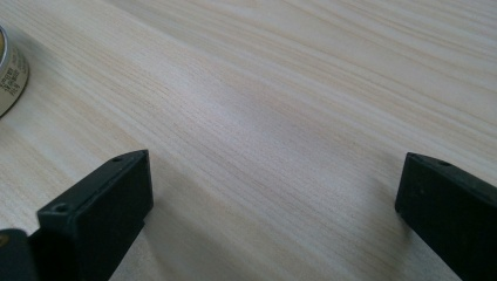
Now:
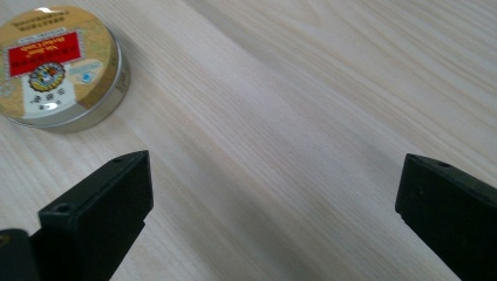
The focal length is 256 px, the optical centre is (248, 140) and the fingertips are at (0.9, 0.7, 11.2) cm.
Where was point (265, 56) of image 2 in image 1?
[197, 41]
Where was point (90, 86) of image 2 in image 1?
out of view
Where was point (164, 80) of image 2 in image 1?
[74, 77]
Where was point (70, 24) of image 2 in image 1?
out of view
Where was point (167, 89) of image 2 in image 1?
[76, 87]
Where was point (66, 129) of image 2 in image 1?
out of view
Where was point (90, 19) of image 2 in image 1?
out of view
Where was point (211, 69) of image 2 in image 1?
[133, 60]
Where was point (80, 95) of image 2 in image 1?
out of view
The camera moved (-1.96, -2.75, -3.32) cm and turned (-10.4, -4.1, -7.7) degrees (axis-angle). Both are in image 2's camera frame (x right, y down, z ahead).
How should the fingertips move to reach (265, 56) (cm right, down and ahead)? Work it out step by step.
In image 1: (197, 41)
Lens distortion: small
Corrected for the turn = (197, 41) rotated by (10.4, 4.1, 7.7) degrees = (230, -21)
Disparity in y = -21 - 56 = -77 px
Pixels from centre = -21 - 140 = -161 px
Depth = (focal length * move down - pixels from centre * move ahead) / disparity = (256 * (-2.75) - (-161) * (-3.32)) / (-77) = (-704 - 534.52) / (-77) = -1238.52 / (-77) = 16.1 cm
Right of the camera = (x - centre x) * depth / focal length = (265 - 248) * 16.1 / 256 = 1.1 cm
Down from the camera = (y - centre y) * depth / focal length = (56 - 140) * 16.1 / 256 = -5.3 cm
Offset = (right, down, depth) - fingertips = (1.1, -5.3, 16.1) - (0.9, 0.7, 11.2) = (0.2, -6.0, 4.9) cm
Between the fingers? no
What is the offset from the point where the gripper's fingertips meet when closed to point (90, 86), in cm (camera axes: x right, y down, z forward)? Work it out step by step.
In image 1: out of view, so can't triangulate
Depth: about 12.8 cm
Right of the camera = (x - centre x) * depth / focal length = (90 - 248) * 12.8 / 256 = -7.9 cm
Down from the camera = (y - centre y) * depth / focal length = (86 - 140) * 12.8 / 256 = -2.7 cm
Offset = (right, down, depth) - fingertips = (-7.9, -2.7, 12.8) - (0.9, 0.7, 11.2) = (-8.8, -3.4, 1.6) cm
Between the fingers? no
